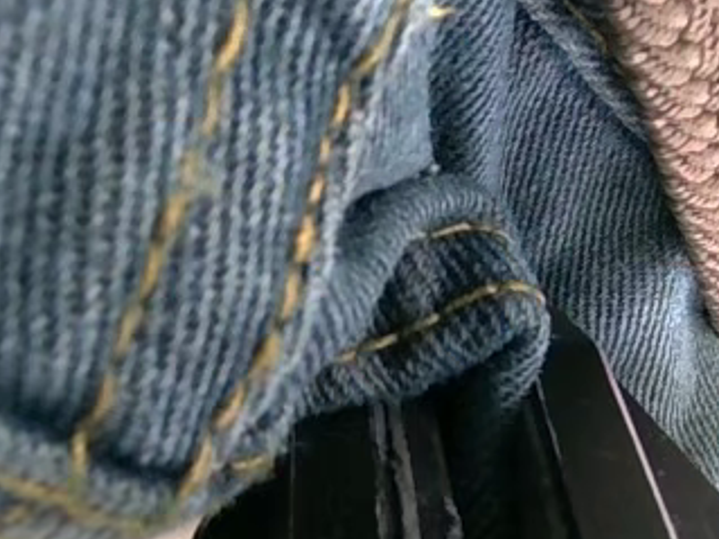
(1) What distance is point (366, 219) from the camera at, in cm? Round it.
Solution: about 7 centimetres
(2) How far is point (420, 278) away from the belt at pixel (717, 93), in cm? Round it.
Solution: about 4 centimetres
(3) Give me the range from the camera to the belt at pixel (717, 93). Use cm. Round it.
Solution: about 9 centimetres
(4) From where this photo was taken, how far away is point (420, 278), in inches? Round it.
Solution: about 3 inches
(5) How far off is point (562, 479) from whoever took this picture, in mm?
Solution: about 63 millimetres
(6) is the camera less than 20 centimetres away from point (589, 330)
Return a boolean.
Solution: true
